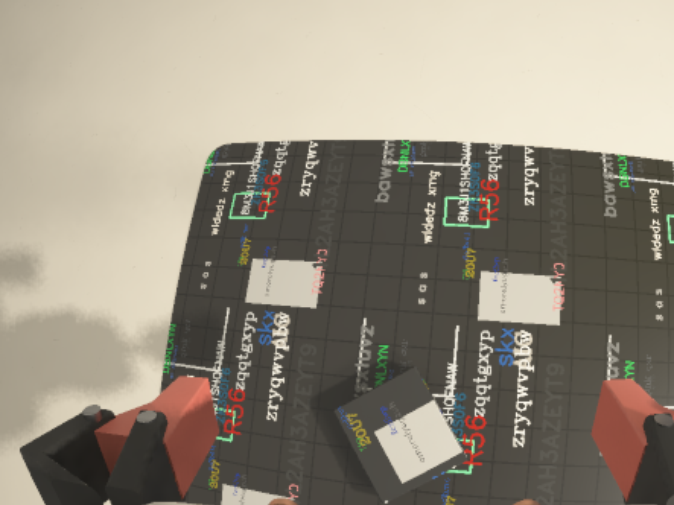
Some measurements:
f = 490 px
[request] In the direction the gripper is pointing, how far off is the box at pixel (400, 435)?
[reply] 0.126m.
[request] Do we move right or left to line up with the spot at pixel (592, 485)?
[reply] Right.
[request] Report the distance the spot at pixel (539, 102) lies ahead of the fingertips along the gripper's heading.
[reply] 0.266m.
